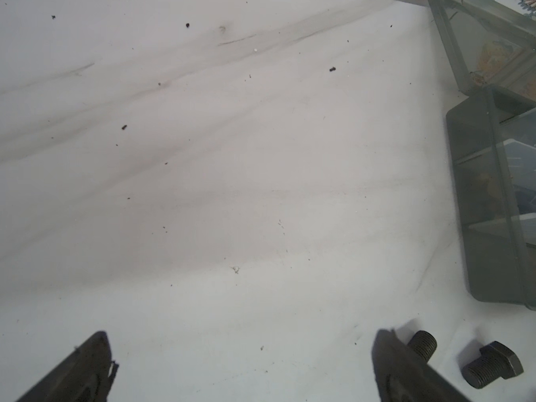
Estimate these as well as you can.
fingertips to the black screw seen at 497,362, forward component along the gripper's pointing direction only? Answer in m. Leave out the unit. 0.071
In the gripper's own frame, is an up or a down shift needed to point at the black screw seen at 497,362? down
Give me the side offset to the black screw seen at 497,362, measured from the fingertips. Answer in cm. 20.3 right
